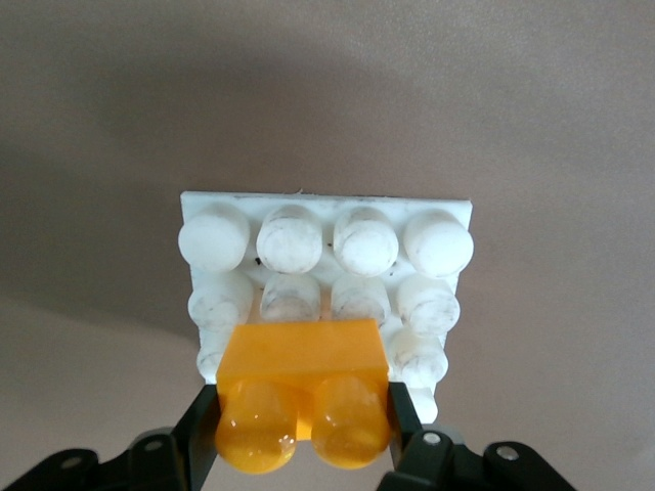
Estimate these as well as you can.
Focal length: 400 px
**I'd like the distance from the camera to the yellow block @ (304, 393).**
Approximately 14.2 centimetres

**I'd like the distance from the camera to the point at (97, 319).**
Approximately 20.6 centimetres

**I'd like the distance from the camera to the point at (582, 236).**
Approximately 19.4 centimetres

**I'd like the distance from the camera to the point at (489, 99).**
Approximately 16.5 centimetres

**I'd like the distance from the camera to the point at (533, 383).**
Approximately 23.6 centimetres

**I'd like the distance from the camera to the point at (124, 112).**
Approximately 16.2 centimetres

